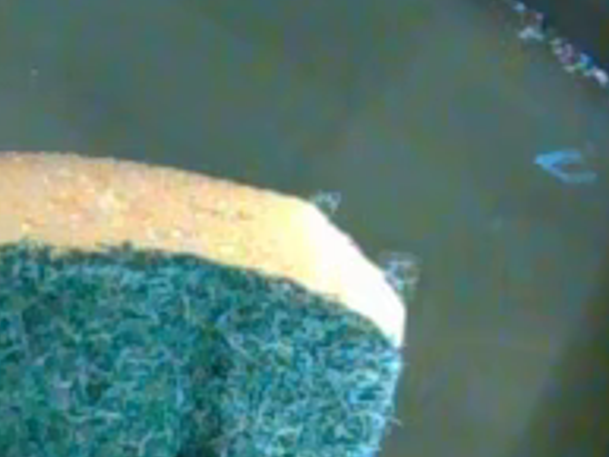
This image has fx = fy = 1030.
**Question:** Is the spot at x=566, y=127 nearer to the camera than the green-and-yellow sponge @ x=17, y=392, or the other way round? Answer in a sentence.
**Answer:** Comparing the green-and-yellow sponge @ x=17, y=392 with the spot at x=566, y=127, the nearer to the camera is the green-and-yellow sponge @ x=17, y=392.

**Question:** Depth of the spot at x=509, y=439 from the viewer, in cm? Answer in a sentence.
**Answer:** Seen from the camera, the spot at x=509, y=439 lies at a depth of 20.3 cm.

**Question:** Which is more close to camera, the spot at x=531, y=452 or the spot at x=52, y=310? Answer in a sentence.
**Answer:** Looking at the spot at x=531, y=452 and the spot at x=52, y=310, what sits nearer the lens is the spot at x=52, y=310.

